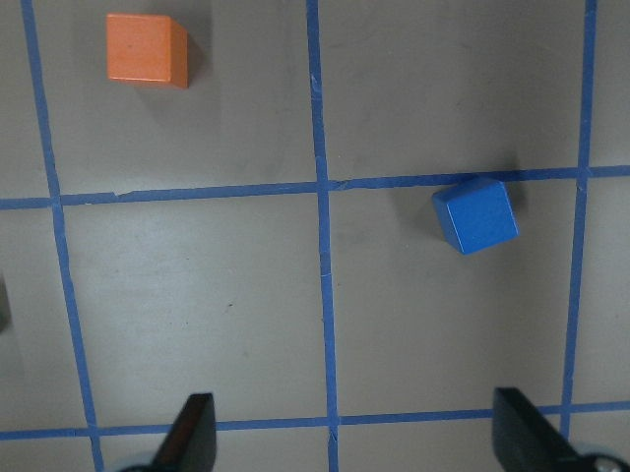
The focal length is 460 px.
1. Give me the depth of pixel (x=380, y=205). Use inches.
16.3 inches
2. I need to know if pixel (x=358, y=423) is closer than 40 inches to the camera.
yes
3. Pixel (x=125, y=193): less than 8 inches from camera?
no
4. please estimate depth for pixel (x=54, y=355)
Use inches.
17.4 inches
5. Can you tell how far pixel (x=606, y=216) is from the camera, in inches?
16.5 inches
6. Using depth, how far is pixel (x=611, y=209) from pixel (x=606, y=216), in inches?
0.3 inches
